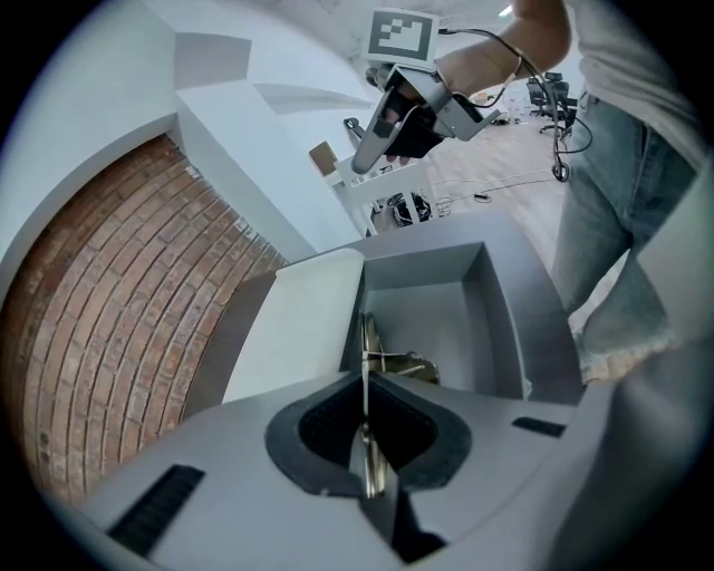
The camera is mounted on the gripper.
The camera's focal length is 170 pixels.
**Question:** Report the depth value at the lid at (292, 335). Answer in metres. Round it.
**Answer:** Close to 0.15 m.

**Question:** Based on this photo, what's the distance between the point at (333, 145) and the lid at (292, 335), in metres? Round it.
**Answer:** Looks like 1.83 m.

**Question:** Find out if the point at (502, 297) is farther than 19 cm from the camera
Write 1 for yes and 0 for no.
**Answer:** 0

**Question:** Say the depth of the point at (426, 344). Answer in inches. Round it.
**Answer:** The point at (426, 344) sits about 6 in away.

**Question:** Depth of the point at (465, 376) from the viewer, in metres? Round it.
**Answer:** Somewhere near 0.12 m.

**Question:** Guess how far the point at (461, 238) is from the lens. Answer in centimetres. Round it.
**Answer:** Depth: 21 cm.

